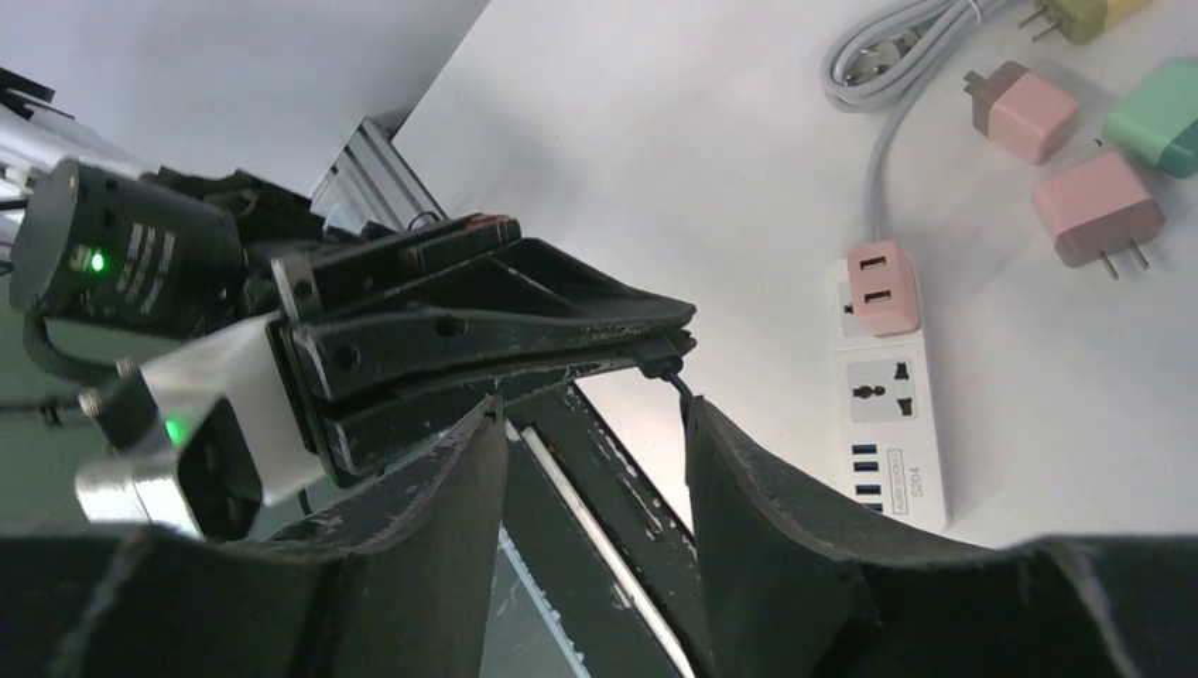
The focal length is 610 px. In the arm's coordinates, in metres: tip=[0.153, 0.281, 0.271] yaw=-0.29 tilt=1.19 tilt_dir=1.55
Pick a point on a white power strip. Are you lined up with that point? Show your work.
White power strip: at (887, 452)
Spot straight below the gripper: (843, 446)
Offset right in the image ~ 0.029 m
Offset up in the image ~ -0.005 m
Image right, in the arm's axes = (cos(yaw), sin(yaw)) = (cos(-0.29), sin(-0.29)) = (0.958, -0.286)
Image up, in the arm's axes = (-sin(yaw), cos(yaw)) = (0.286, 0.958)
Move = offset right * image right + offset up * image up = 0.029 * (0.958, -0.286) + (-0.005) * (0.286, 0.958) = (0.026, -0.013) m
Target = tip + move = (0.153, 0.281) + (0.026, -0.013) = (0.179, 0.268) m
Length of the move = sqrt(0.026**2 + (-0.013)**2) = 0.029 m
Lined up (within 0.02 m)? 0.029 >= 0.02, so no
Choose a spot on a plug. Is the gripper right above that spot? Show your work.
Plug: at (1024, 112)
Spot straight below the gripper: (843, 446)
Offset right in the image ~ 0.112 m
Offset up in the image ~ 0.169 m
Image right, in the arm's axes = (cos(yaw), sin(yaw)) = (cos(-0.29), sin(-0.29)) = (0.958, -0.286)
Image up, in the arm's axes = (-sin(yaw), cos(yaw)) = (0.286, 0.958)
Move = offset right * image right + offset up * image up = 0.112 * (0.958, -0.286) + 0.169 * (0.286, 0.958) = (0.156, 0.130) m
Target = tip + move = (0.153, 0.281) + (0.156, 0.130) = (0.309, 0.411) m
Length of the move = sqrt(0.156**2 + 0.130**2) = 0.203 m
Lined up (within 0.02 m)? 0.203 >= 0.02, so no
